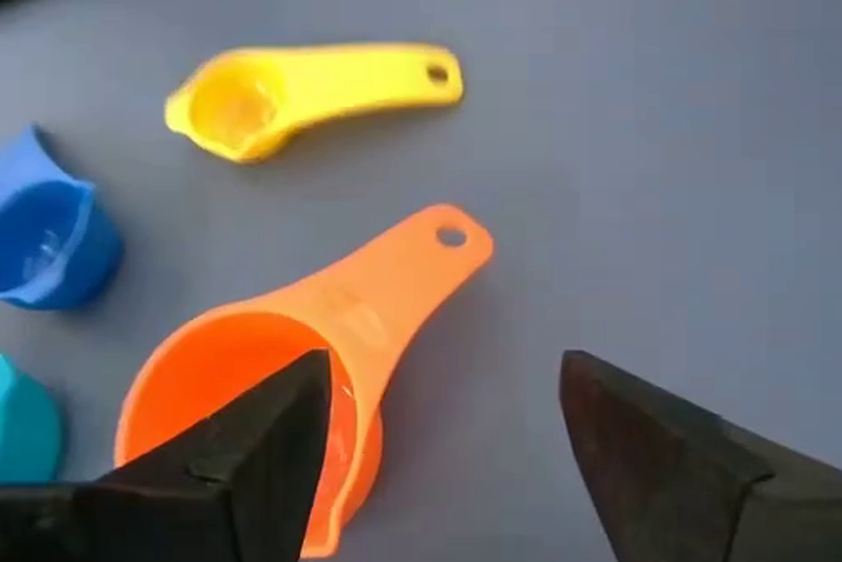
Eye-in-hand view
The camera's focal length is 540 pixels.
> distance left right from fingers to the orange cup @ 227,369? Tell me briefly.
Approximately 6.3 cm left.
> How far is it, along the gripper's heading, from the fingertips to the orange cup @ 227,369? Tell me briefly.
I'd say 5.1 cm.
